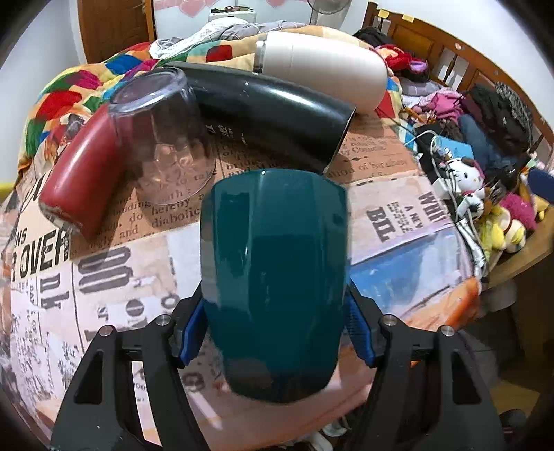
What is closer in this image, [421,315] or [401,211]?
[421,315]

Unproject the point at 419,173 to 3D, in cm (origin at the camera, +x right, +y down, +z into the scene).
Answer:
(15.3, -5.4, 18.9)

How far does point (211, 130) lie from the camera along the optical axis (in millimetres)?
161

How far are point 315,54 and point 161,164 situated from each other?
0.17 m

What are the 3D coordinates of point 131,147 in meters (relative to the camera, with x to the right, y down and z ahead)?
(-0.088, -0.046, 0.100)

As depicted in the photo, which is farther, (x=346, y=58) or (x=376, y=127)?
(x=376, y=127)

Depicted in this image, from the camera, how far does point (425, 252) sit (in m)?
0.15

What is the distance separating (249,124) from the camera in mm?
138

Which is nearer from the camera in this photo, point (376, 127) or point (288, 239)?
point (288, 239)

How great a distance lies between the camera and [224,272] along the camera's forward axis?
0.237ft

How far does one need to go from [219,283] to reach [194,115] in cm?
11.0

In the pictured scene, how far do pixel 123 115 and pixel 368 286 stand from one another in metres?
0.18

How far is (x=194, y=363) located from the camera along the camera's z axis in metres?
0.10

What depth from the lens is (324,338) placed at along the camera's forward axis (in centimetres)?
7.1

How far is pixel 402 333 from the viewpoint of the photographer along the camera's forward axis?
6.2cm

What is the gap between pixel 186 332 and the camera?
0.230ft

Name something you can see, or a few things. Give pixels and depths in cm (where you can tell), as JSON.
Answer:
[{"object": "newspaper-print table", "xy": [103, 278], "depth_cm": 11.4}, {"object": "dark teal cup", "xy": [273, 278], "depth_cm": 6.8}, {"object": "clear glass", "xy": [162, 139]}, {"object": "white flask", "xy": [322, 66], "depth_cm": 15.9}, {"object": "black flask", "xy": [269, 111], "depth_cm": 12.8}]

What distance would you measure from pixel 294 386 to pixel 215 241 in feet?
0.22
